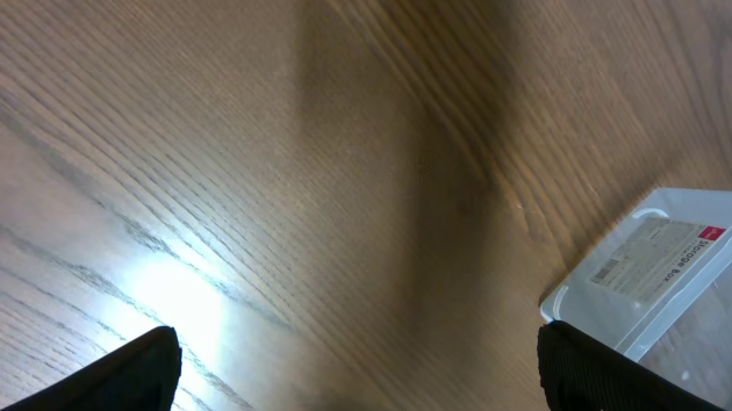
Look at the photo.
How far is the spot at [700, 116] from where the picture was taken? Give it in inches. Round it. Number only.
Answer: 13
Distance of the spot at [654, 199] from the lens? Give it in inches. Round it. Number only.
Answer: 13
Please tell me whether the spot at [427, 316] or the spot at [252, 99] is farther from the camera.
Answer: spot at [427, 316]
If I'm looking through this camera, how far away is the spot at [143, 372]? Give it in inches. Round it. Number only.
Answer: 3
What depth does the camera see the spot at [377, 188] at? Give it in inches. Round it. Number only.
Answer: 11
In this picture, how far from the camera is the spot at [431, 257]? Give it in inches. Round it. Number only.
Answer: 12
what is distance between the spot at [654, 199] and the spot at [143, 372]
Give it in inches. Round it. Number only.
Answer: 16
